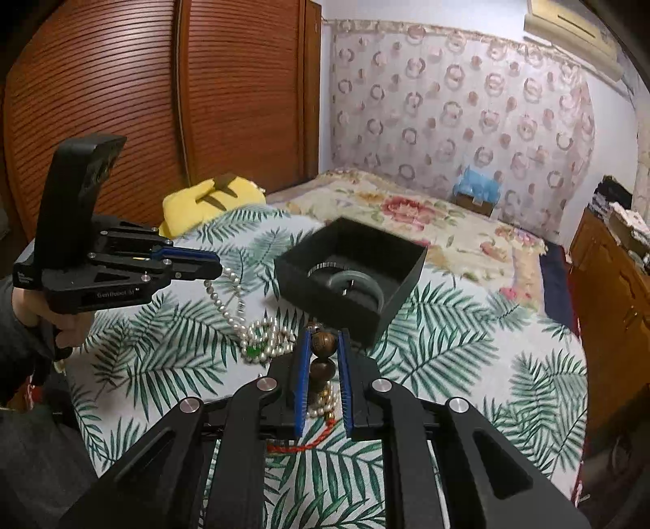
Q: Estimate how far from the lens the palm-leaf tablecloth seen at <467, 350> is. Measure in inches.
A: About 9.0 inches.
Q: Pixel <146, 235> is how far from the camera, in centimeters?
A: 17.5 centimeters from the camera.
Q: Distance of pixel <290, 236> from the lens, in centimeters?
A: I'd estimate 40.2 centimeters.
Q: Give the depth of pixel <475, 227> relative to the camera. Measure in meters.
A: Pixel <475, 227> sits about 1.045 meters away.
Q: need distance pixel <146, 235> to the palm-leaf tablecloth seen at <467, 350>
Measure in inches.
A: roughly 13.1 inches
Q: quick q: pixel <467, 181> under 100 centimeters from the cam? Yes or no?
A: No.
